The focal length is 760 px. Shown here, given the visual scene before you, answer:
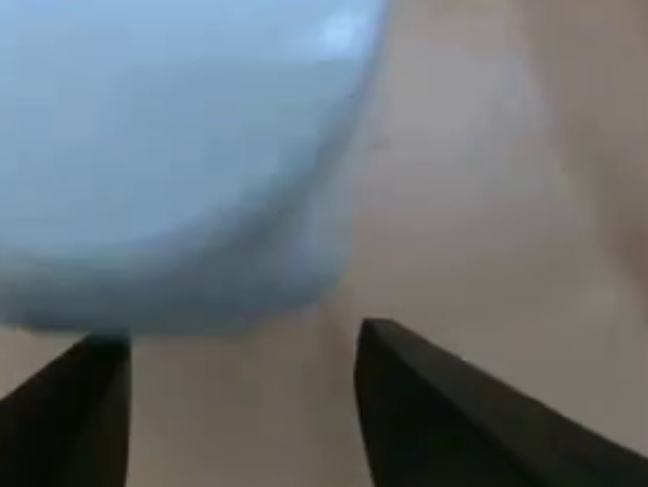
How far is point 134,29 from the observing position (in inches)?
2.44

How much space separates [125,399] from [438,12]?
0.080 meters

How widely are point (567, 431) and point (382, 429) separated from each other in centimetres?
2.8

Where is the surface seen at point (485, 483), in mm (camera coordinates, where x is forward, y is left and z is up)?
(75, -14, -22)

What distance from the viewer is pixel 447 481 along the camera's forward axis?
82mm

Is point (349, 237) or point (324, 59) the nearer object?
point (324, 59)

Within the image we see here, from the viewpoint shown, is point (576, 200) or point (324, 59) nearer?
point (324, 59)

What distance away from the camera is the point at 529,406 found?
0.270 feet

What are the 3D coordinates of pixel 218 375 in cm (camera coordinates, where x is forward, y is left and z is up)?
(12.5, 1.8, -2.2)

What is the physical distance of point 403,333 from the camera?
0.347 feet

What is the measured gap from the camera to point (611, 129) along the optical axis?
0.429ft

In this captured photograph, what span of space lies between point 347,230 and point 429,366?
4.0 cm

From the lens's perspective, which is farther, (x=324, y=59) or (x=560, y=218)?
(x=560, y=218)

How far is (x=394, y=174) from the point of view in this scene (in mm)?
128

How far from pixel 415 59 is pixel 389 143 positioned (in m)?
0.015

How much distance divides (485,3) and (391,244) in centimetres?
4.2

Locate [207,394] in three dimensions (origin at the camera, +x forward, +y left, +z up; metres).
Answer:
(0.124, 0.019, -0.025)

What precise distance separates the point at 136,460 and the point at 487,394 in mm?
64

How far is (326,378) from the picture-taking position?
126 mm

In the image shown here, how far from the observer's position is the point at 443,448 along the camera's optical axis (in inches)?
3.27

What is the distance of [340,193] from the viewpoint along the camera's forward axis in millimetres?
127
